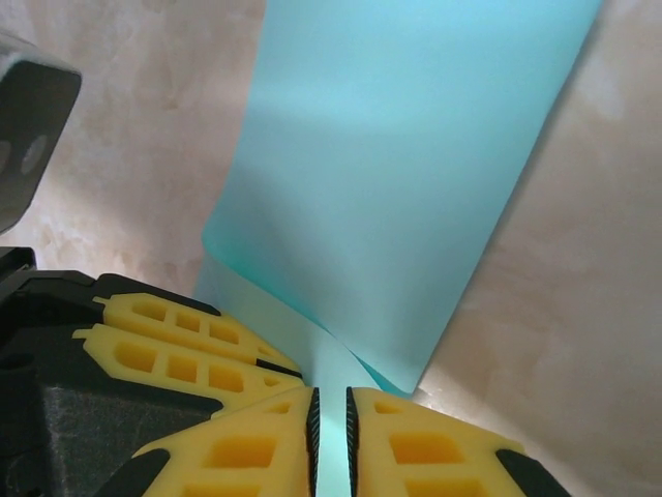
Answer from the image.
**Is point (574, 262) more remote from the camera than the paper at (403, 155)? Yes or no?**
no

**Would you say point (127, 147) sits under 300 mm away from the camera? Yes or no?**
yes

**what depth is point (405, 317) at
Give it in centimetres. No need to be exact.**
11 cm

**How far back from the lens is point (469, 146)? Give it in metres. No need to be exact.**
0.10 m

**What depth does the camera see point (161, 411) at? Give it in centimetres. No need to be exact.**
9 cm

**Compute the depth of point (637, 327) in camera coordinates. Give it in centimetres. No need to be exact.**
8 cm

